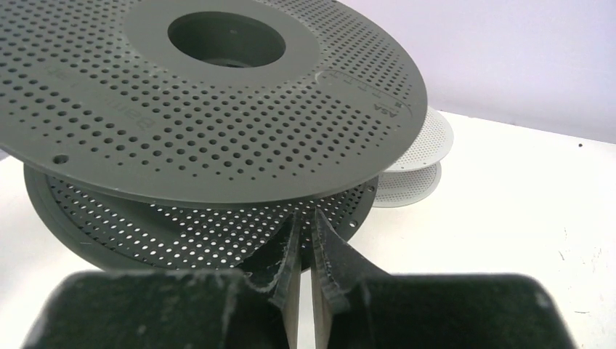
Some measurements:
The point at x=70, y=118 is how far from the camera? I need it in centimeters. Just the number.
10
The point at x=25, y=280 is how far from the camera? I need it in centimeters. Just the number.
35
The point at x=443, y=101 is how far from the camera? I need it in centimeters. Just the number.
61
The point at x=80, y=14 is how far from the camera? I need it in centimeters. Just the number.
13
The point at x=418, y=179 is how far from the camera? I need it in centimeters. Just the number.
45
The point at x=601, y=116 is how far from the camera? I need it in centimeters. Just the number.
52
